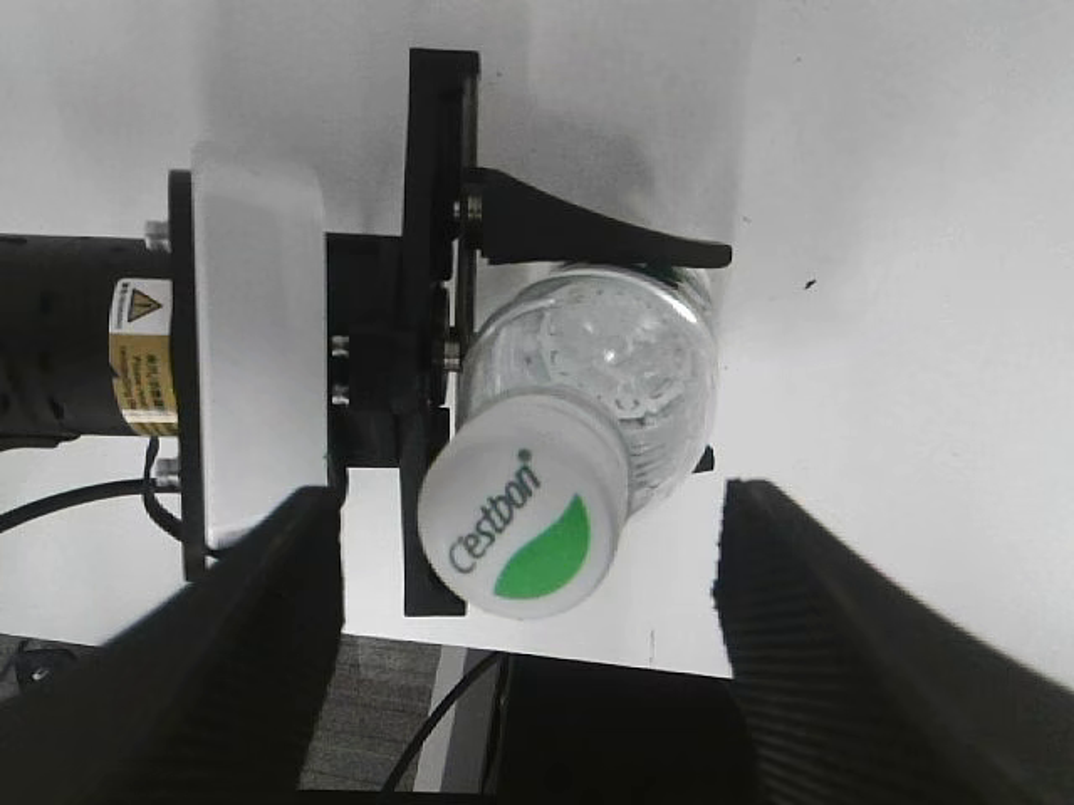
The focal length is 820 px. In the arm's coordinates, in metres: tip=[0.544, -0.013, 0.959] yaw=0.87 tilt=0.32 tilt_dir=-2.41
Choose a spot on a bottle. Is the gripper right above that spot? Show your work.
Bottle: at (625, 378)
Spot straight below the gripper: (533, 544)
Gap right in the image ~ 0.001 m
Gap up in the image ~ 0.002 m
Image right, in the arm's axes = (cos(yaw), sin(yaw)) = (cos(0.87), sin(0.87)) = (0.645, 0.764)
Image up, in the arm's axes = (-sin(yaw), cos(yaw)) = (-0.764, 0.645)
Move = gap right * image right + gap up * image up = 0.001 * (0.645, 0.764) + 0.002 * (-0.764, 0.645) = (-0.001, 0.002) m
Goal = tip + move = (0.544, -0.013) + (-0.001, 0.002) = (0.543, -0.011) m
Length of the move = sqrt((-0.001)**2 + 0.002**2) = 0.002 m
Lined up (within 0.02 m)? 0.002 < 0.02, so yes
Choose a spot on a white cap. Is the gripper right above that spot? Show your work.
White cap: at (527, 490)
Spot straight below the gripper: (533, 544)
Gap right in the image ~ -0.001 m
Gap up in the image ~ 0.008 m
Image right, in the arm's axes = (cos(yaw), sin(yaw)) = (cos(0.87), sin(0.87)) = (0.645, 0.764)
Image up, in the arm's axes = (-sin(yaw), cos(yaw)) = (-0.764, 0.645)
Move = gap right * image right + gap up * image up = -0.001 * (0.645, 0.764) + 0.008 * (-0.764, 0.645) = (-0.007, 0.004) m
Goal = tip + move = (0.544, -0.013) + (-0.007, 0.004) = (0.537, -0.009) m
Length of the move = sqrt((-0.007)**2 + 0.004**2) = 0.008 m
Lined up (within 0.02 m)? 0.008 < 0.02, so yes
